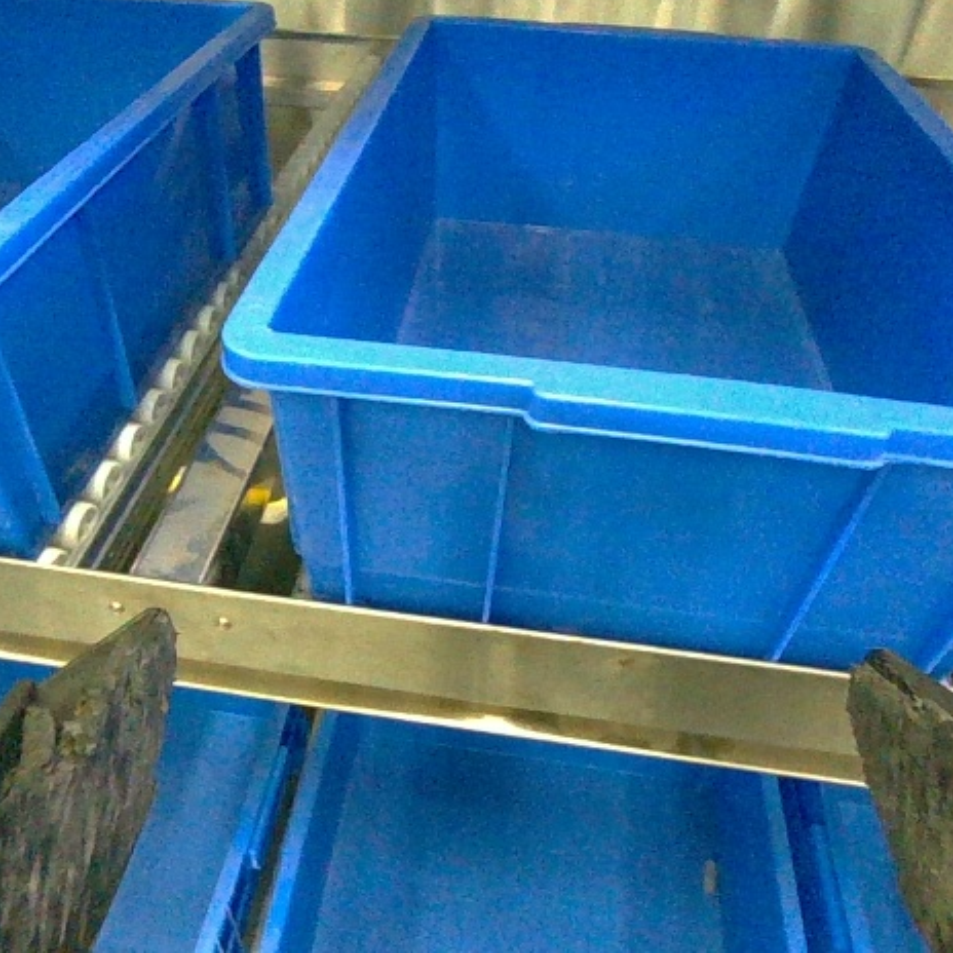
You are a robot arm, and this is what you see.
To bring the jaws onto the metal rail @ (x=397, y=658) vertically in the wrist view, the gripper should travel 0.20 m down.
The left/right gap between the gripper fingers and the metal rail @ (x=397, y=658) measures 0.03 m to the left.
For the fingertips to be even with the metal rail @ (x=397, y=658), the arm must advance 0.21 m.
